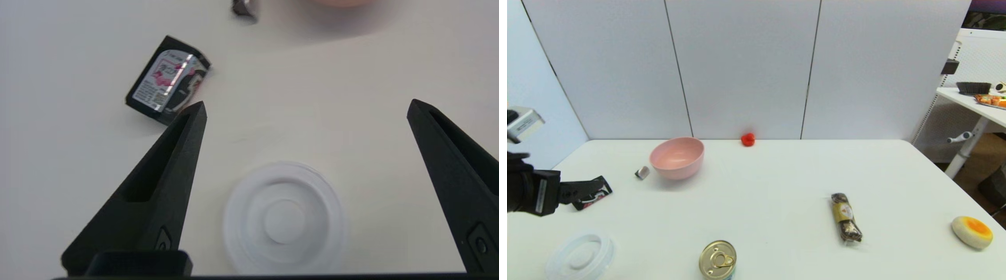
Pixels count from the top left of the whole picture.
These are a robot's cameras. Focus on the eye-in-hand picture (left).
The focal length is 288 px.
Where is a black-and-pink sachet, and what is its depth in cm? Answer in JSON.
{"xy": [168, 78], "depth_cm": 27.3}
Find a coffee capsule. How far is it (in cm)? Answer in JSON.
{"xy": [246, 0], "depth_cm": 31.0}
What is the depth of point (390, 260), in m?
0.26
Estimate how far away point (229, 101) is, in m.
0.31
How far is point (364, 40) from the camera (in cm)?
31.5
